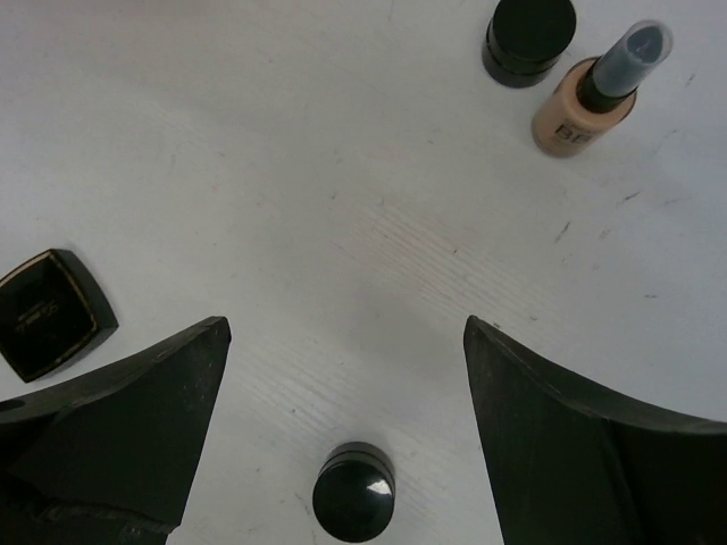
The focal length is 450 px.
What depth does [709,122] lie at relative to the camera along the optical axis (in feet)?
0.86

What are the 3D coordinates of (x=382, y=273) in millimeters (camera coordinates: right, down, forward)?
(11, -4, 274)

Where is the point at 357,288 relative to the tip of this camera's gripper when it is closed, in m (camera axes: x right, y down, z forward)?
(0.002, -0.011, 0.125)

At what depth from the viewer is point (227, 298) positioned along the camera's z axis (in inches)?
11.04

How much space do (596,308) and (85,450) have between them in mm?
265

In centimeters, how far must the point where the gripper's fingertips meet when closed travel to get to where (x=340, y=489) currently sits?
13.4

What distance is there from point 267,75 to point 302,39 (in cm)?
3.2

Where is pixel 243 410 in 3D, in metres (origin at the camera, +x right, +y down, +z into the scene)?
(-0.075, 0.082, 0.278)

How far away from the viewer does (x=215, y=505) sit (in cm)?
27.7

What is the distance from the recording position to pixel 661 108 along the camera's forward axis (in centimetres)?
26.4

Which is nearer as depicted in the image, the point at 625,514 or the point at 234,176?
the point at 625,514

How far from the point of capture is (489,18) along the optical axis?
0.895 feet

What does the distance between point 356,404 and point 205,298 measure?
116 millimetres

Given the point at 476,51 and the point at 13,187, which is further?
the point at 13,187

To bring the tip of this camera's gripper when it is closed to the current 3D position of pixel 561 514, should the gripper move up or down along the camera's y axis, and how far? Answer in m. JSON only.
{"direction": "down", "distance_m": 0.025}

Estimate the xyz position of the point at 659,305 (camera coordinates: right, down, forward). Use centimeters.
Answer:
(17.5, 1.6, 26.0)

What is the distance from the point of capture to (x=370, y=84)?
0.28 metres

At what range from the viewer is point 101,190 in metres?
0.29

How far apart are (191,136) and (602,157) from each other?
256mm

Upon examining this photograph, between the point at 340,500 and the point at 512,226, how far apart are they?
0.18 meters

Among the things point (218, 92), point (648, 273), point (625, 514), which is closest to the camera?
point (625, 514)

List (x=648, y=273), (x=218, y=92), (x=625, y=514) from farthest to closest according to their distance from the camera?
(x=218, y=92) > (x=648, y=273) > (x=625, y=514)

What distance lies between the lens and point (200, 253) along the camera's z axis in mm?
283

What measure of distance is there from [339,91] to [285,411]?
20.3cm

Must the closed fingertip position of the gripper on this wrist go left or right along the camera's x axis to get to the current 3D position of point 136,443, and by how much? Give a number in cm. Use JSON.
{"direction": "left", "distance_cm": 4.1}

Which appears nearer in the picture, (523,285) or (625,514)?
(625,514)

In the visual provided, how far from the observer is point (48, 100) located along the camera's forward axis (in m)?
0.29
